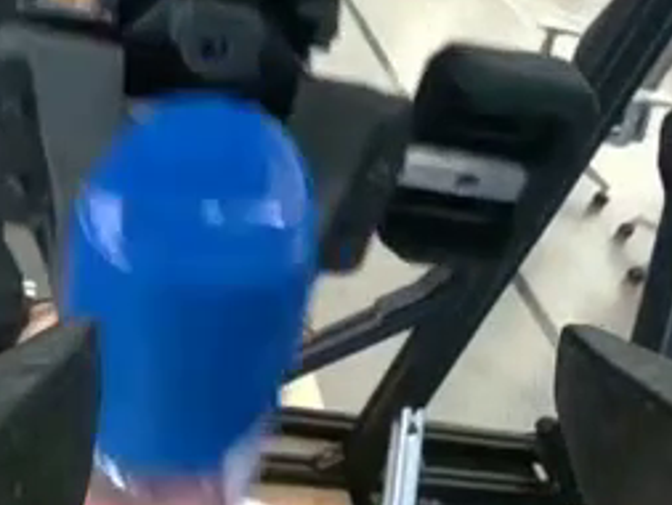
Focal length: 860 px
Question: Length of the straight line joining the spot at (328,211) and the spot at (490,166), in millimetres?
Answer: 53 millimeters

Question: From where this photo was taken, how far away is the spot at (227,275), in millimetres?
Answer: 134 millimeters

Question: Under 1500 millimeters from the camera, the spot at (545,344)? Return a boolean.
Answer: false

